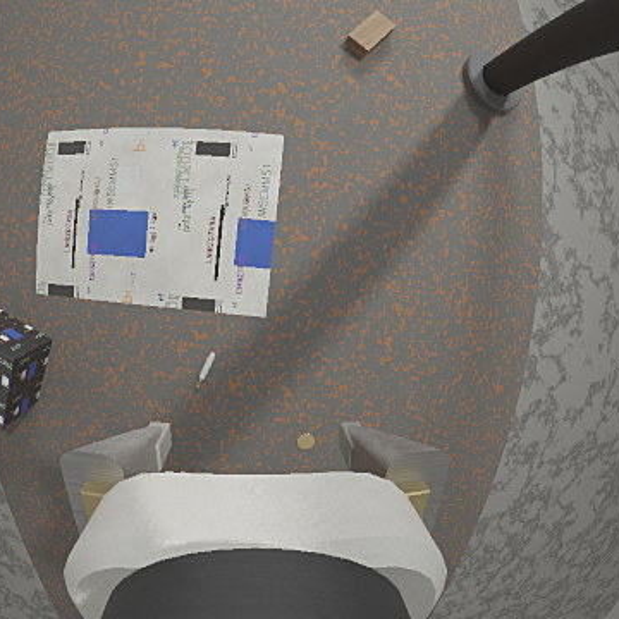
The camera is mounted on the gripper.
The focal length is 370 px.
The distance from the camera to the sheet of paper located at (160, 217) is 40.8 cm.
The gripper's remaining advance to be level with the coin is 29.4 cm.
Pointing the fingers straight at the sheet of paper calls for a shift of 10.7 cm left and 11.5 cm up.
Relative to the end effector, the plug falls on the left.
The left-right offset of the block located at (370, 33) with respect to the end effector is 13.7 cm right.
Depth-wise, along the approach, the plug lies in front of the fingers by 28.6 cm.
